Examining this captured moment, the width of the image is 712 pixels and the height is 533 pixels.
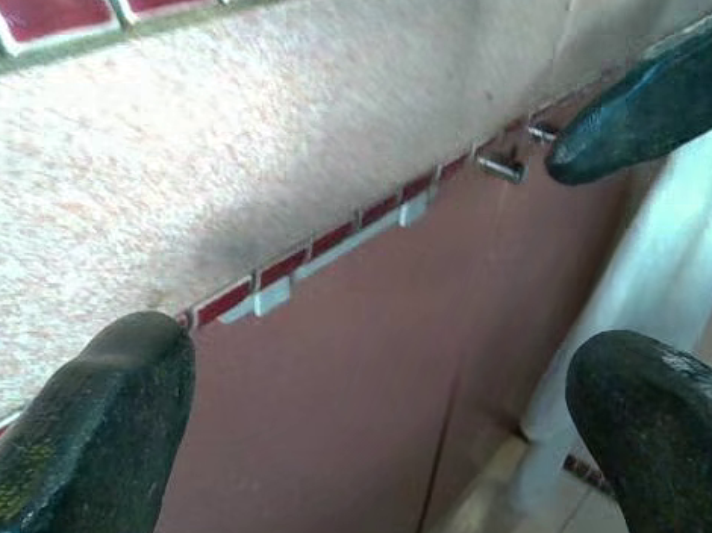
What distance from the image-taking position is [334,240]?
0.195 m

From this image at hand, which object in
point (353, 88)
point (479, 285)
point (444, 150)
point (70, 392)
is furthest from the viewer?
point (479, 285)

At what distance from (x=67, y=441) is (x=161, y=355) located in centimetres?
2.5

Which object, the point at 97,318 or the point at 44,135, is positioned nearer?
the point at 44,135

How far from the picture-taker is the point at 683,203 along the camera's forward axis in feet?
1.770

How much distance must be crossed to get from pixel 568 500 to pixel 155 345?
3.100 ft

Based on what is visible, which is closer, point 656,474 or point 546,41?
point 656,474

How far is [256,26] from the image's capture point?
0.430 feet

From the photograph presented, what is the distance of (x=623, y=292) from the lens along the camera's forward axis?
59.8cm

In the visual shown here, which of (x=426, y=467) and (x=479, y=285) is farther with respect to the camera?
(x=426, y=467)

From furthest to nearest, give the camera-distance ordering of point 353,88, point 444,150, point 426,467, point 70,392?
point 426,467
point 444,150
point 353,88
point 70,392

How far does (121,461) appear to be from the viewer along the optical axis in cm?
7.0

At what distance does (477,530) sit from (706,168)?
581 mm

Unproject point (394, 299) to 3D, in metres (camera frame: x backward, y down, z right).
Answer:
(-0.368, 0.020, 0.023)

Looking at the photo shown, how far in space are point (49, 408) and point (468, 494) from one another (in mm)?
915

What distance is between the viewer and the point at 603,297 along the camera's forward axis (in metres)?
0.609

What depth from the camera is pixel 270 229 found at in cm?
16.5

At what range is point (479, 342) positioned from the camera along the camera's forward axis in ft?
1.816

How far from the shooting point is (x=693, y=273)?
574 millimetres

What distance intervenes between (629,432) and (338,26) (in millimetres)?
110

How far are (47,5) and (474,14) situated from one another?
122 mm

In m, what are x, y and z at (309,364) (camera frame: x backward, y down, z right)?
(-0.325, 0.052, -0.025)

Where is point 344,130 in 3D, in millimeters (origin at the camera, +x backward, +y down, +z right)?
(-167, -36, -3)
